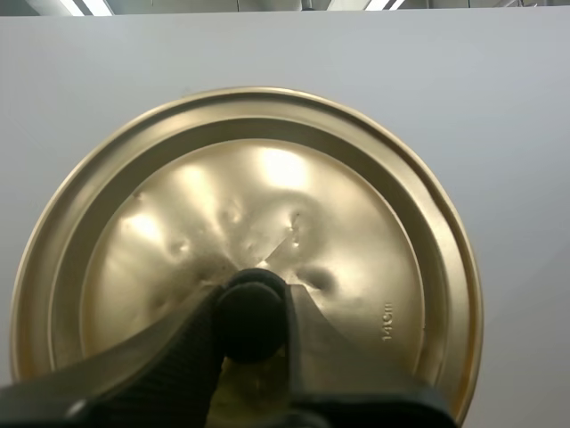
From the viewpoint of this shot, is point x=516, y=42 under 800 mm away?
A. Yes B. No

A. Yes

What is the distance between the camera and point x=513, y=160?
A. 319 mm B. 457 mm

B. 457 mm

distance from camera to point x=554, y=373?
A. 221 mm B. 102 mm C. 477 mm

C. 477 mm

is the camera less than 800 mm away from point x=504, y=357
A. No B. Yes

B. Yes

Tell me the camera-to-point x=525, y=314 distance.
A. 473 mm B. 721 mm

A. 473 mm

